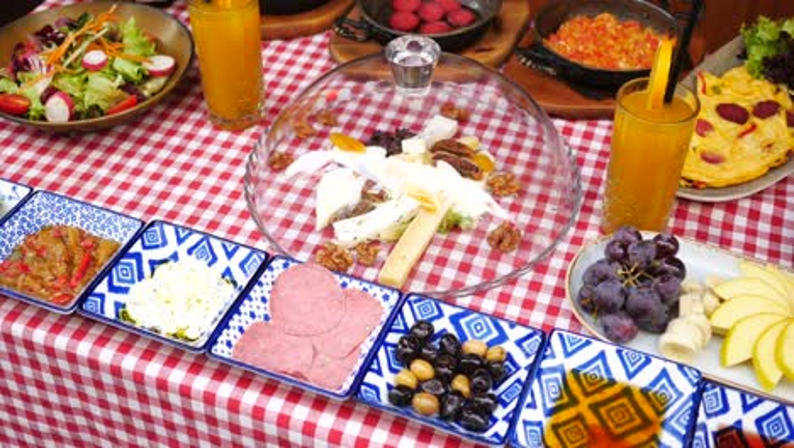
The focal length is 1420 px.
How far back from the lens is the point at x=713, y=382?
About 1.122m.
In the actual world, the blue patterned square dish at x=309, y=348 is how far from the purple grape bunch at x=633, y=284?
Close to 0.270m.
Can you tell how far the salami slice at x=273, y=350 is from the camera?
Looks like 1.153m.
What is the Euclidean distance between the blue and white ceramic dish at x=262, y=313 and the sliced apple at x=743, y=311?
Looks like 0.395m.
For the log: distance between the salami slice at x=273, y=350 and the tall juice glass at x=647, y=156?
I'd say 0.359m.
